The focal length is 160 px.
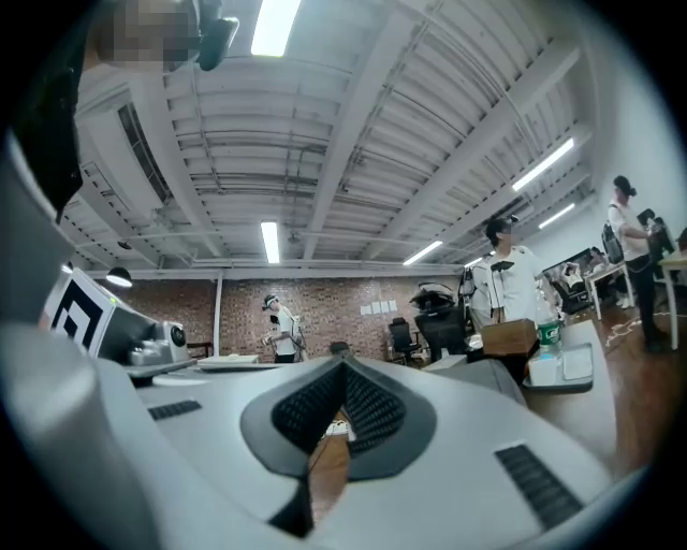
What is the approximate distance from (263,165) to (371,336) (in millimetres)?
3939

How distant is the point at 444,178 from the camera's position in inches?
74.26

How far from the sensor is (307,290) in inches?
145.14

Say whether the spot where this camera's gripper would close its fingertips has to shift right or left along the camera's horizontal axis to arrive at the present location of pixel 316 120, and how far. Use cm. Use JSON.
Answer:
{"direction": "left", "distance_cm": 25.7}

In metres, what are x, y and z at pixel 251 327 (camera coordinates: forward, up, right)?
(2.999, -1.158, -1.864)

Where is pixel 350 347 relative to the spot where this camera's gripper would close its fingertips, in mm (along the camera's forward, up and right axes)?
(3392, -1698, 204)

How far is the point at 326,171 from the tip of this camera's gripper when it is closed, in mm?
1850

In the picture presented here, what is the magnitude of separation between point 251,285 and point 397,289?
12.485ft

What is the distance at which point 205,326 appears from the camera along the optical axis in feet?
8.692

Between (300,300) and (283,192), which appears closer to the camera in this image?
(283,192)

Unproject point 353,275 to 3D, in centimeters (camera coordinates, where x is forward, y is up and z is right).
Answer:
(415.9, -11.3, 30.5)

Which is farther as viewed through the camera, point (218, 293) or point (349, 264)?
point (349, 264)

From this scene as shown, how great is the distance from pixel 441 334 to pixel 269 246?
8.017ft

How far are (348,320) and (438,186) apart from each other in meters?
3.219

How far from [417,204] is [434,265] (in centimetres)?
299.8

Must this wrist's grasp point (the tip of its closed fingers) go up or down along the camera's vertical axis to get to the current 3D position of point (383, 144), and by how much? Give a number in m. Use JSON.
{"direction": "up", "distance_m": 1.591}

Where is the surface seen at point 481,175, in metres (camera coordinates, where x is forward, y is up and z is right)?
(2.051, 1.668, 2.435)

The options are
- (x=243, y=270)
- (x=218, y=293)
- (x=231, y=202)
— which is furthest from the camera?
(x=243, y=270)

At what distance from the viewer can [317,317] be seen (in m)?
3.525

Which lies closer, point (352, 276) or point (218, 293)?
point (218, 293)

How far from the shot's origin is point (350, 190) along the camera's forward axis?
7.585ft

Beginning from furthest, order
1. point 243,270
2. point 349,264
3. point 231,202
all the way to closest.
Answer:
1. point 349,264
2. point 243,270
3. point 231,202

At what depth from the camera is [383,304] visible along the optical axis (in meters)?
4.176

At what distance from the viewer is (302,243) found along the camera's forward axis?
11.039 feet

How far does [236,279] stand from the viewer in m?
3.219

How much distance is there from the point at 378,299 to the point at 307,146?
3.665 metres

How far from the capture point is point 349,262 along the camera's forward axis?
12.131 ft
